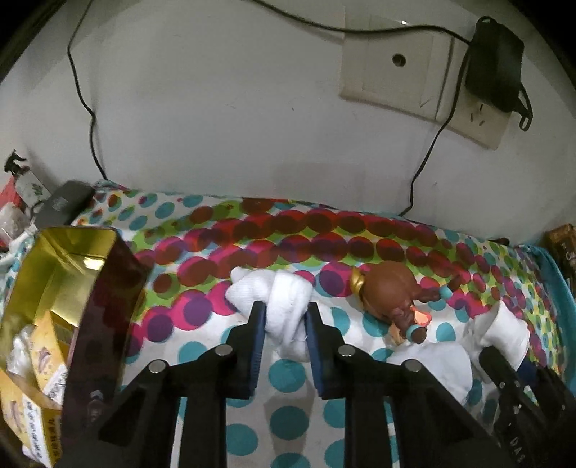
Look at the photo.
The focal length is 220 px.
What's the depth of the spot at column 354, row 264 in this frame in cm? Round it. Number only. 18
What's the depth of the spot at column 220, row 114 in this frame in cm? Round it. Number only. 16
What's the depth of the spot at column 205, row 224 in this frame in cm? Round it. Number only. 21
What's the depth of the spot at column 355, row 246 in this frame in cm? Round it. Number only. 19
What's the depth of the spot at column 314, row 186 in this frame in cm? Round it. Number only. 21
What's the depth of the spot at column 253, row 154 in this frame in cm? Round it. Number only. 20
